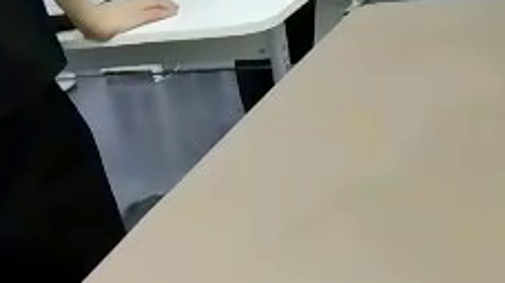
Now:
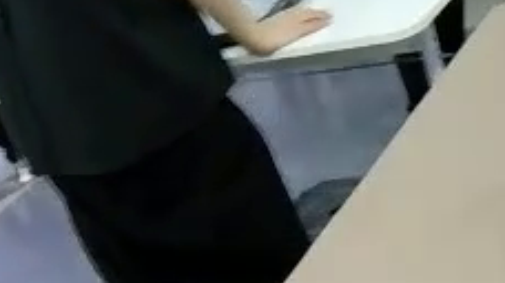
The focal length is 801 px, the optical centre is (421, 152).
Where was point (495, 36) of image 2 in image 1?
[355, 35]
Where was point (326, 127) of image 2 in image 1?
[160, 150]
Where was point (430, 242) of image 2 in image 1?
[276, 232]
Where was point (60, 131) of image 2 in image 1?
out of view
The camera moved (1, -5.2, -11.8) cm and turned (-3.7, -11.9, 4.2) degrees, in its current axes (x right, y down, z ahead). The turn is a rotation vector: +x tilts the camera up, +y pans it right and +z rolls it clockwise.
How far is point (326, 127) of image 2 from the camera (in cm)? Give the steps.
Match in image 1: (160, 150)
Lens distortion: too large to triangulate
Estimated depth ≈ 324.8 cm
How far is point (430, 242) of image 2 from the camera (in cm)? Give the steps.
Match in image 1: (276, 232)
Lens distortion: small
With the camera's turn undone = (276, 232) rotated by (3.7, 11.9, -4.2) degrees = (448, 183)
Shift in y = 183 - 242 = -59 px
Pixels from centre = 183 - 152 = 31 px
Depth = (focal length * move down - pixels from centre * move ahead) / shift = (801 * (-5.2) - 31 * (-11.8)) / (-59) = (-4165.2 - (-365.8)) / (-59) = -3799.4 / (-59) = 64.4 cm
